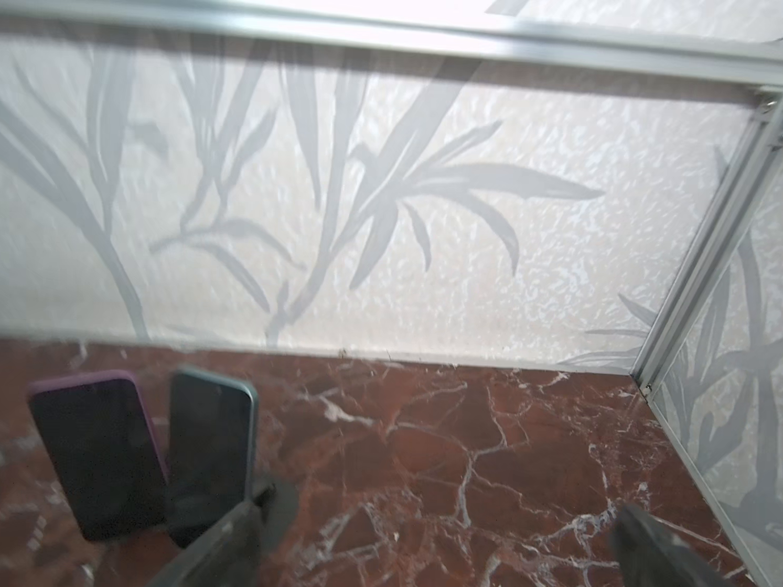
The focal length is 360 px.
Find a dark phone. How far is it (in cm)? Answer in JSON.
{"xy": [87, 409], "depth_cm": 28.8}
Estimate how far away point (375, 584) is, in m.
0.311
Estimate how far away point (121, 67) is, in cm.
38.5
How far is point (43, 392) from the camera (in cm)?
27.5
